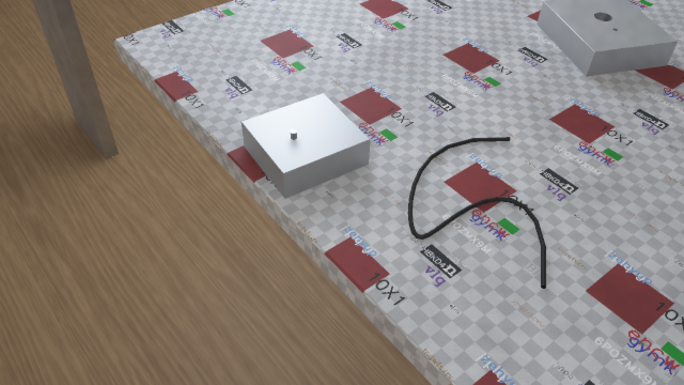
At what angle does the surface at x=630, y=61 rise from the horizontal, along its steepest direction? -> Roughly 90°.
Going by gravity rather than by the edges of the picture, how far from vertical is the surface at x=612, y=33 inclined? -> Roughly 89°.
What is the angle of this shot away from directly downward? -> Roughly 45°.
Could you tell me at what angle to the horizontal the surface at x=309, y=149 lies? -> Roughly 0°.
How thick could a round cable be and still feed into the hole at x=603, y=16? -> Roughly 2 centimeters.
